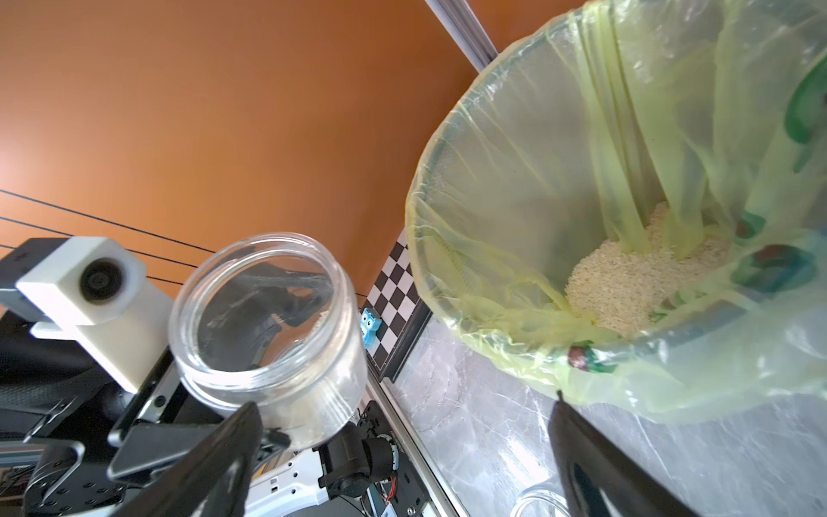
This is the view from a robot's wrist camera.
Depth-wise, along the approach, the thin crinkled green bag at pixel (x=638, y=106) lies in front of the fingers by 18.3 centimeters.
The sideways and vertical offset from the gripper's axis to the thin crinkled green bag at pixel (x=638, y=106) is 17.7 centimeters right and 8.2 centimeters up.
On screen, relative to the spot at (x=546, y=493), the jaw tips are higher.
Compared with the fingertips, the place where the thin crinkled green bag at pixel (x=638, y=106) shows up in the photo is higher.
